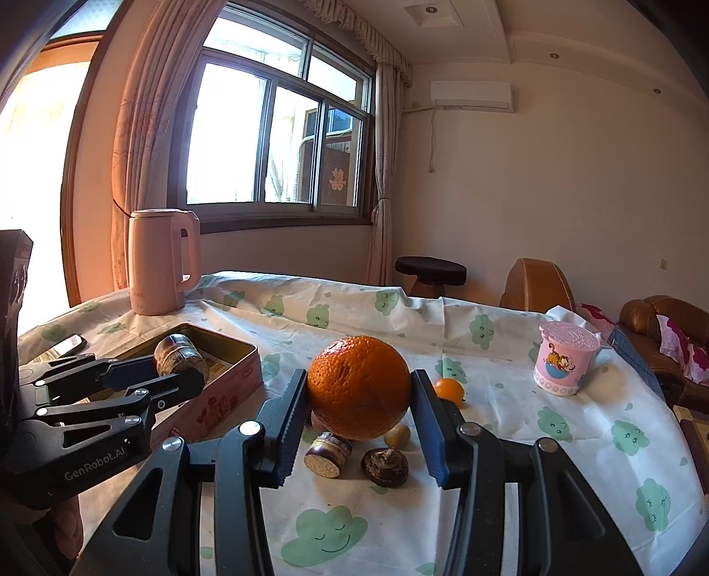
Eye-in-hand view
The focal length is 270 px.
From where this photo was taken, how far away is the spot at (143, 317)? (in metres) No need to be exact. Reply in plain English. Around 0.43 metres.
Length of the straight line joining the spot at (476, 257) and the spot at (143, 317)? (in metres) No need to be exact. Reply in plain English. 2.47 metres or so.
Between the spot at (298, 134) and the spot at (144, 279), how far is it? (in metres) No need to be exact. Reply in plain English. Close to 1.69 metres.
